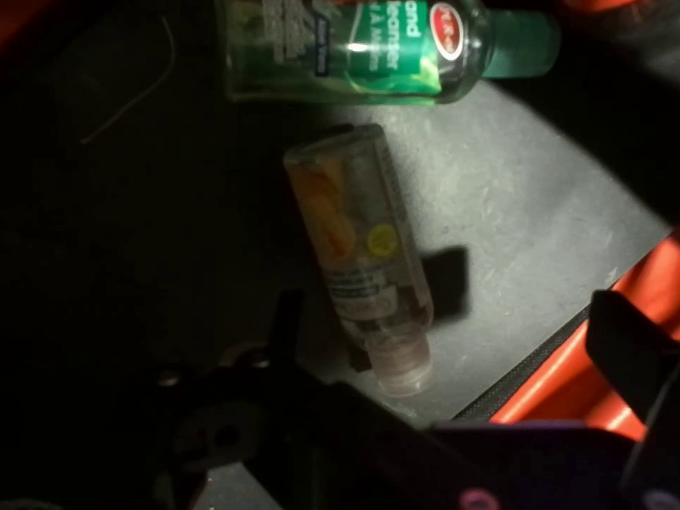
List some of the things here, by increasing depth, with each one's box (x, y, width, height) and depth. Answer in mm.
clear plastic bottle: [284, 125, 150, 271], 161 mm
green hand cleanser bottle: [217, 0, 343, 104], 165 mm

